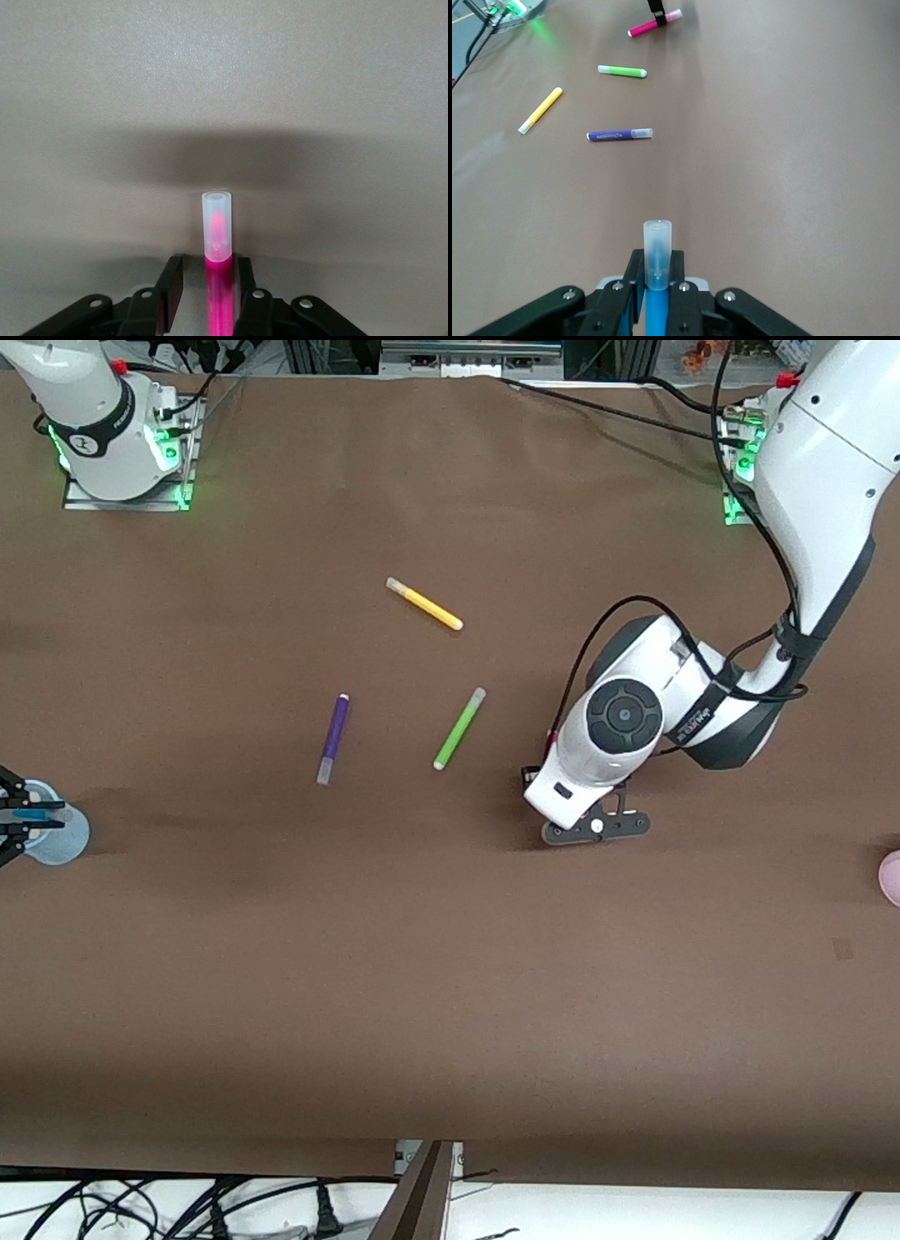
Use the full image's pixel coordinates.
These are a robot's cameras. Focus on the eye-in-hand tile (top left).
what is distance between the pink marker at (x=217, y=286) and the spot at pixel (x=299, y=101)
Roughly 11.1 cm.
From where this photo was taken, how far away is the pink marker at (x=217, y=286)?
Looks like 15.4 cm.
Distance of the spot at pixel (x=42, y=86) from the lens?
I'd estimate 13.5 cm.
